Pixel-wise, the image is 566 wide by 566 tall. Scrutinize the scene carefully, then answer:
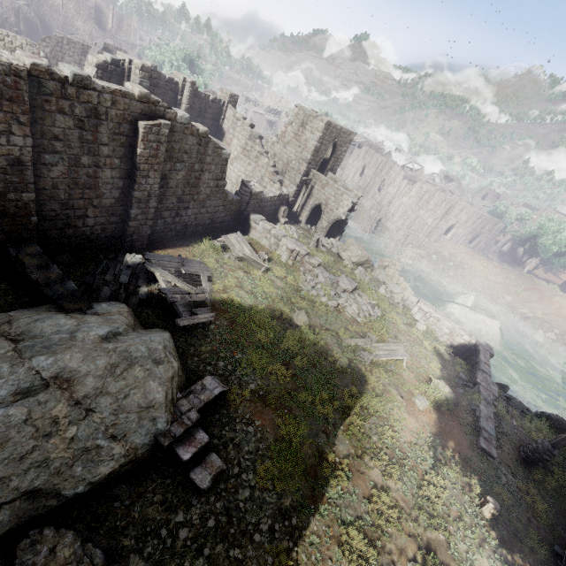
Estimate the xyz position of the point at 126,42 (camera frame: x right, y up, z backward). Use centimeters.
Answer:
(-3678, 5658, -6669)

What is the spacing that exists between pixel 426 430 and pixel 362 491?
15.9 ft

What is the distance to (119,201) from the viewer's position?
44.3 ft

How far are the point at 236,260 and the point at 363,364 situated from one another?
9.96 meters

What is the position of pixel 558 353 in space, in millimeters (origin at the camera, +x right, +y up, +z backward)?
(32336, -8253, -33219)

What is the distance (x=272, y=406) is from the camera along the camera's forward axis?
34.8 ft

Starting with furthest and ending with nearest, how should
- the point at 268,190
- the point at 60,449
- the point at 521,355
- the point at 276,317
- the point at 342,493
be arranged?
the point at 521,355, the point at 268,190, the point at 276,317, the point at 342,493, the point at 60,449

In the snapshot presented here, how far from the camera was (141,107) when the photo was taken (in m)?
11.7

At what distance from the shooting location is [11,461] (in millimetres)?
6051

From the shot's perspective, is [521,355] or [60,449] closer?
[60,449]

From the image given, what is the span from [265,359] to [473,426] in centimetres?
1064

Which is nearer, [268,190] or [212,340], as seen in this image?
[212,340]

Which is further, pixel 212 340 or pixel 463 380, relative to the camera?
pixel 463 380

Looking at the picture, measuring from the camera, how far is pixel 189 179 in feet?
52.4

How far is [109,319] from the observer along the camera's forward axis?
9.62 metres

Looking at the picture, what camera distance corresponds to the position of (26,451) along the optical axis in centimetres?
623

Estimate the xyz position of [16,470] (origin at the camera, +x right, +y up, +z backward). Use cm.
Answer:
(-569, -401, -604)

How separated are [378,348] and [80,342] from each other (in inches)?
537

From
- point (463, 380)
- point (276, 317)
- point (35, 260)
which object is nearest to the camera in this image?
point (35, 260)

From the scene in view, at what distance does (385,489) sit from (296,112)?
30.0 meters

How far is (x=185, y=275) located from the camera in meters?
14.0

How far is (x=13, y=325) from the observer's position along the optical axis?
8156 millimetres

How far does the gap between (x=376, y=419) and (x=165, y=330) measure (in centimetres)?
952
